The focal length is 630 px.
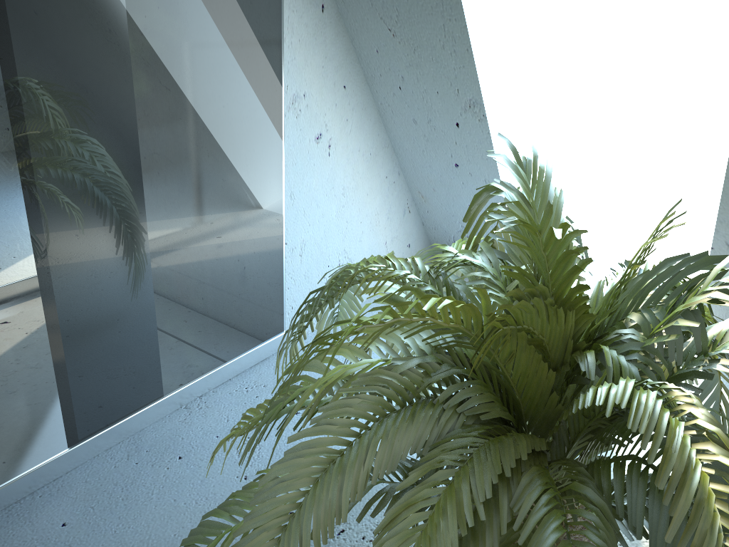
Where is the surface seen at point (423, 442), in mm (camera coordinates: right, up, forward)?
(81, -232, 868)

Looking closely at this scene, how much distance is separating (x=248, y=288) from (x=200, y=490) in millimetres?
612

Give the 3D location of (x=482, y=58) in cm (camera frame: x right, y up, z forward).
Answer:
(33, 61, 179)

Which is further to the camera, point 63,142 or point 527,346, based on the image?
point 63,142

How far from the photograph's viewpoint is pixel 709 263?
884mm

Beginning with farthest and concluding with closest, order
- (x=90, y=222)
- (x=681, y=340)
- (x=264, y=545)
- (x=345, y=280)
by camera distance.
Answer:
(x=90, y=222) → (x=345, y=280) → (x=681, y=340) → (x=264, y=545)

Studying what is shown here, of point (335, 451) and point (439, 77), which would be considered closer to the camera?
point (335, 451)

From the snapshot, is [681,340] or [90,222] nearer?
[681,340]

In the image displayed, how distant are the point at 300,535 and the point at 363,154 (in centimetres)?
156

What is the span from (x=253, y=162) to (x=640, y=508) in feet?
4.36

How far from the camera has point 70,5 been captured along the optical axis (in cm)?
123

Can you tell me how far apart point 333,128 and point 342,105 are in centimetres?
8

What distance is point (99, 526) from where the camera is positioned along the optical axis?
1375 mm

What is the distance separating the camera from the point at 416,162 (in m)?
2.32

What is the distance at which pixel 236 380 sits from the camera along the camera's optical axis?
1913mm

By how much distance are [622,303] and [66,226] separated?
1110mm

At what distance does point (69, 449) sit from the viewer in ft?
4.95

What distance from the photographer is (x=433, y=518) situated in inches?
30.4

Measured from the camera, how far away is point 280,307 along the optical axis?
6.67 feet

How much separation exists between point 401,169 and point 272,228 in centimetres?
71

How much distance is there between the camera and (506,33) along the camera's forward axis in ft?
6.15

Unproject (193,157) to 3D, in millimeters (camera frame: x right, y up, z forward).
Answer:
(-428, 289, 1579)

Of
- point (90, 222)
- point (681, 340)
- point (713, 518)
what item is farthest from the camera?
point (90, 222)
